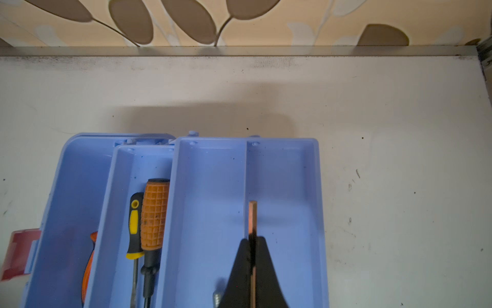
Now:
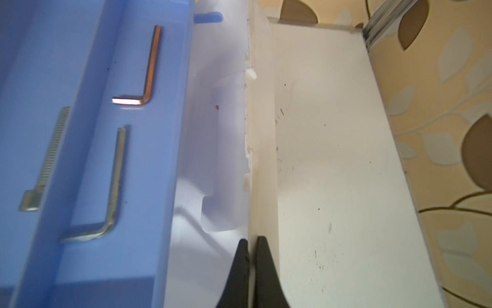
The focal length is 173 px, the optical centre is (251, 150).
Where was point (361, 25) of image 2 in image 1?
[476, 41]
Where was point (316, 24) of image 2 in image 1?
[406, 46]
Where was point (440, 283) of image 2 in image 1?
out of view
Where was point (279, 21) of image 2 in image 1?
[355, 49]
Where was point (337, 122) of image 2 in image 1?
[432, 188]
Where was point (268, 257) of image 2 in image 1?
on the gripper
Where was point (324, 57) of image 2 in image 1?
[416, 97]
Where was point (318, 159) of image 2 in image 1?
[402, 237]
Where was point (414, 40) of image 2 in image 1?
out of view
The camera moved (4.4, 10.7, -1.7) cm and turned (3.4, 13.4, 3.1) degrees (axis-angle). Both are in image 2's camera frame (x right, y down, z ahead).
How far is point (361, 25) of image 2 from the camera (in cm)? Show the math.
In image 1: (476, 41)
Lens distortion: small, but non-square pixels can throw off triangulation
Estimated depth ≈ 43.0 cm
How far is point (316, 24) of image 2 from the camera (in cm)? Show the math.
In image 1: (406, 46)
Lens distortion: small, but non-square pixels can throw off triangulation
Estimated depth ≈ 41.3 cm
